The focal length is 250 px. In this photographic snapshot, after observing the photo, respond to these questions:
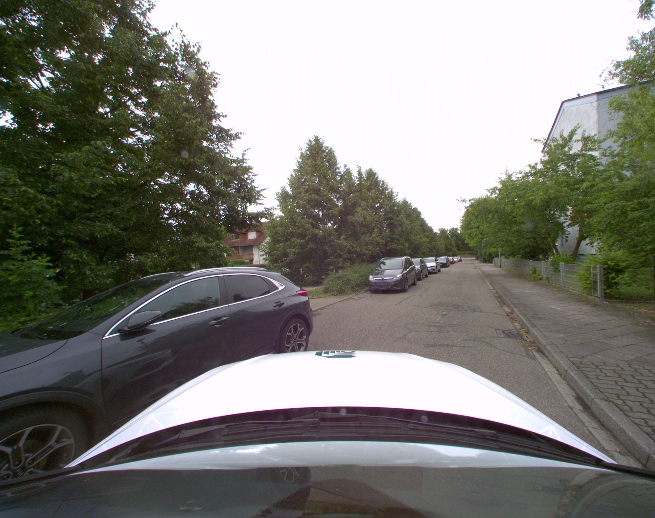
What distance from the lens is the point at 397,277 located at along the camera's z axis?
424 inches

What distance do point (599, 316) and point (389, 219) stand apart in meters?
18.8

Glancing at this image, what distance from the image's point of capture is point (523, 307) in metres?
6.68

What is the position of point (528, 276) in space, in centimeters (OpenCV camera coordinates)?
(1039, 97, 1298)

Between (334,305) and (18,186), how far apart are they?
24.7ft

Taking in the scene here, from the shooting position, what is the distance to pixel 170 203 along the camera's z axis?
664 cm

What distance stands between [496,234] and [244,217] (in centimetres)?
1456

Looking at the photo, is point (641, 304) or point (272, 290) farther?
point (641, 304)

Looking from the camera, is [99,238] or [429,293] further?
[429,293]

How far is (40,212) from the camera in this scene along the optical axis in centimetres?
394

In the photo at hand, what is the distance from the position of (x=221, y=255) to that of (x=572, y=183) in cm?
1709

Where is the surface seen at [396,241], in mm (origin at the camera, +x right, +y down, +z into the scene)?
(6219, -1510, 23779)

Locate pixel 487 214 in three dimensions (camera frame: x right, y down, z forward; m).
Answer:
(11.32, -3.12, 17.90)

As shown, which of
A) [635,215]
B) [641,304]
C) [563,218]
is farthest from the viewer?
[563,218]

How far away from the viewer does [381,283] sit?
35.5ft

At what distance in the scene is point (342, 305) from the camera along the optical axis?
8646 mm

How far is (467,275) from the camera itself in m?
18.7

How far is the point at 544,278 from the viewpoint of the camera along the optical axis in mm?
11305

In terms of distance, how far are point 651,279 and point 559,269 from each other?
3.32 meters

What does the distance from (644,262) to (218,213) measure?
10.7 m

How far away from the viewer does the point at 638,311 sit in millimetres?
5351

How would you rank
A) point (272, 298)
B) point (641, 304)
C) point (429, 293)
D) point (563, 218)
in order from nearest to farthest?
point (272, 298)
point (641, 304)
point (429, 293)
point (563, 218)
